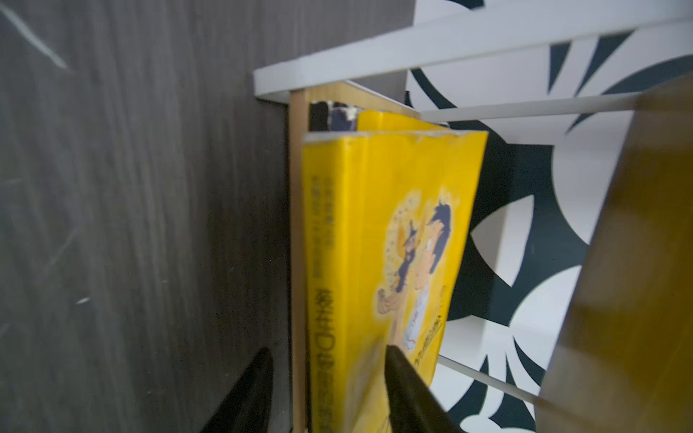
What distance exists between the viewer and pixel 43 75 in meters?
0.074

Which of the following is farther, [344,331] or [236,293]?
[236,293]

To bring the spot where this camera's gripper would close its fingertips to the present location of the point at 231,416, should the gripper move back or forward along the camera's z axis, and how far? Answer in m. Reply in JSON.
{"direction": "back", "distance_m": 0.033}

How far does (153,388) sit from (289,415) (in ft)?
0.496

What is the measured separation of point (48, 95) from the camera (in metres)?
0.075

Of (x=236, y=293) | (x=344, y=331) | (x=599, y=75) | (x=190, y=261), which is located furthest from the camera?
(x=599, y=75)

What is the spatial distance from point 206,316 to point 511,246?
0.366 m

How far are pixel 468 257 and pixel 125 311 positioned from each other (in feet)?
1.259

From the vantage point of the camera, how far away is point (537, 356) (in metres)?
0.333

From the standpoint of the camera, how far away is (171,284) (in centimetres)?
11.6

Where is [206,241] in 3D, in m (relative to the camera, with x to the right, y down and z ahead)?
(-0.065, 0.011, 0.128)

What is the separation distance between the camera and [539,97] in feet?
0.941

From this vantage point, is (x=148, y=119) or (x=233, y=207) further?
(x=233, y=207)

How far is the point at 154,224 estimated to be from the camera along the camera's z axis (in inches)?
4.17

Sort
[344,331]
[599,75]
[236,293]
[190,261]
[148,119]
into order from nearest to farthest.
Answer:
[344,331]
[148,119]
[190,261]
[236,293]
[599,75]

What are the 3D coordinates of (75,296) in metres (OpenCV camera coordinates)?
(-0.093, 0.026, 0.089)

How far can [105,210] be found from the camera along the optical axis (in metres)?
0.091

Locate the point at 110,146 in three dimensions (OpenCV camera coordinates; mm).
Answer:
(-81, -25, 89)

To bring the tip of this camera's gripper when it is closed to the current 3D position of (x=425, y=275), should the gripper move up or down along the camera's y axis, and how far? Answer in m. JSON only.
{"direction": "up", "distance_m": 0.021}

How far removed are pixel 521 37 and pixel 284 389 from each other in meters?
0.253

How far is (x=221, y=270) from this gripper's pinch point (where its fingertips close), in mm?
79

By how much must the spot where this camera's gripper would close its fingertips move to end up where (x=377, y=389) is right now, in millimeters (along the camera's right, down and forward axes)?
(22, 22, 16)

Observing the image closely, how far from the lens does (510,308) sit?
339 millimetres

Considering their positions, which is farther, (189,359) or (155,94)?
(189,359)

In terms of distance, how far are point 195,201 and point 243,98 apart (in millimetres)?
57

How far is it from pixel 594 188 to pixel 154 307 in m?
0.419

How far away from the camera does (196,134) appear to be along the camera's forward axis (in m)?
0.114
